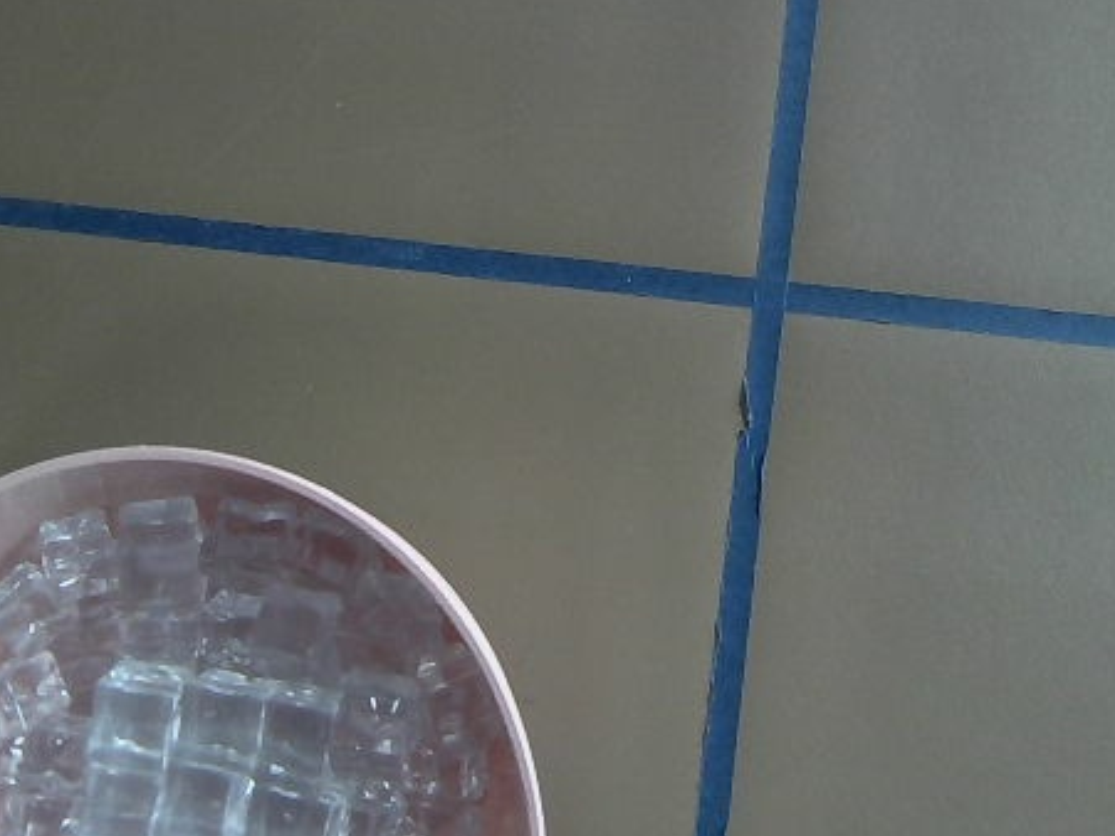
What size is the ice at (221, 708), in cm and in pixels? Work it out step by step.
True size ≈ 2.4 cm
Opposite edges: (214, 758), (227, 673)
Apparent size = sqrt((227 - 214)^2 + (758 - 673)^2) = 86 px
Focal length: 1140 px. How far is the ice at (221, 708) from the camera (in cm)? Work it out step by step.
Distance from the camera = focal length * true size / apparent size = 1140 * 2.4 / 86 = 31.8 cm
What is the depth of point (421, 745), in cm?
32.0
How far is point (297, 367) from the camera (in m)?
0.39
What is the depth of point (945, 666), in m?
0.36
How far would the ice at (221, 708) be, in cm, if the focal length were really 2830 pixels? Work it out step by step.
Distance from the camera = focal length * true size / apparent size = 2830 * 2.4 / 86 = 79.0 cm
